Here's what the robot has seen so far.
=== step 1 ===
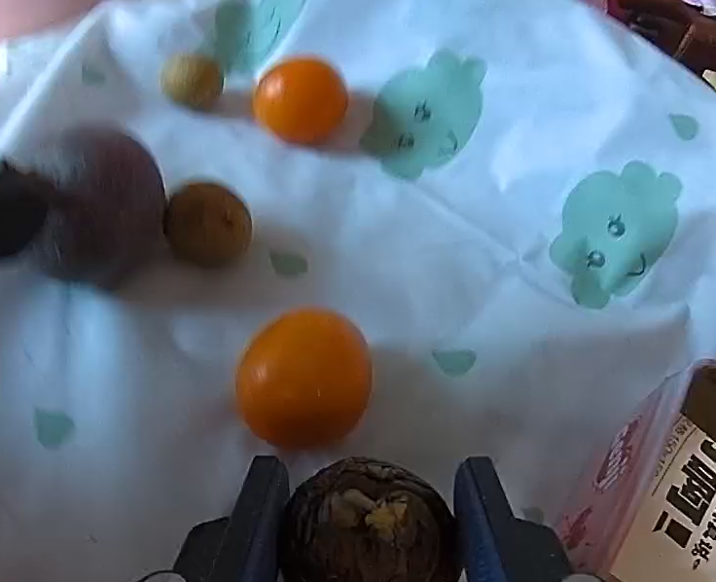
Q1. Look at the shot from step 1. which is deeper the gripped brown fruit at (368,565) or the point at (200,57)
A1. Checking the gripped brown fruit at (368,565) against the point at (200,57), the farther from the camera turns out to be the point at (200,57).

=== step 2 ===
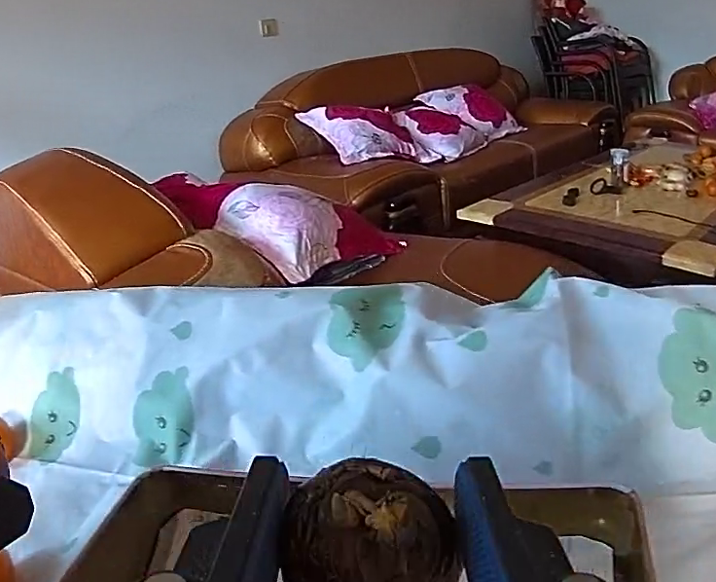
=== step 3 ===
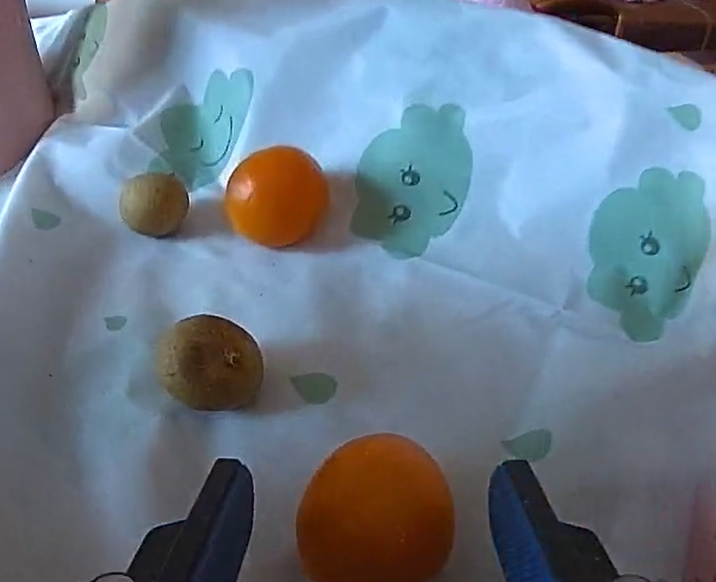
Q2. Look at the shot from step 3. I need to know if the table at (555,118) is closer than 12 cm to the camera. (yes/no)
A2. no

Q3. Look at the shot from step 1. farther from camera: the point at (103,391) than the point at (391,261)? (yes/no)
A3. no

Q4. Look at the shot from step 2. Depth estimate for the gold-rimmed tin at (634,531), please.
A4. The gold-rimmed tin at (634,531) lies at roughly 17.6 cm from the camera.

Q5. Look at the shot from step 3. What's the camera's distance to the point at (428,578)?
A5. Measured from the camera, the point at (428,578) is 11.6 cm away.

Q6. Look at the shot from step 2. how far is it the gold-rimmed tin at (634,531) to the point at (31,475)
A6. The estimated distance from the point at (31,475) to the gold-rimmed tin at (634,531) is 32.6 cm.

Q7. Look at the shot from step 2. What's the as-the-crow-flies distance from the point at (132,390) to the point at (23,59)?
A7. The estimated distance from the point at (23,59) to the point at (132,390) is 232.1 cm.

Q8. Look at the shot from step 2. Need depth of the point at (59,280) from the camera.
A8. The photo places the point at (59,280) at a depth of 121.0 cm.

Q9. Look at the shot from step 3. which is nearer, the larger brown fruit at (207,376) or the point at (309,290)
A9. From the camera's viewpoint, the closer of the larger brown fruit at (207,376) and the point at (309,290) is the larger brown fruit at (207,376).

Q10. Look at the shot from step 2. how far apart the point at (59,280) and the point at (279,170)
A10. As the crow flies, the point at (59,280) to the point at (279,170) is 135.0 cm.

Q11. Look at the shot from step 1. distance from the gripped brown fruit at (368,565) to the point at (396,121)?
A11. Measured in 3D, the distance from the gripped brown fruit at (368,565) to the point at (396,121) is 19.3 cm.

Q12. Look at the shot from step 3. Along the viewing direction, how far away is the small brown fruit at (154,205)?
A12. The small brown fruit at (154,205) has a depth from the camera of 21.1 cm.

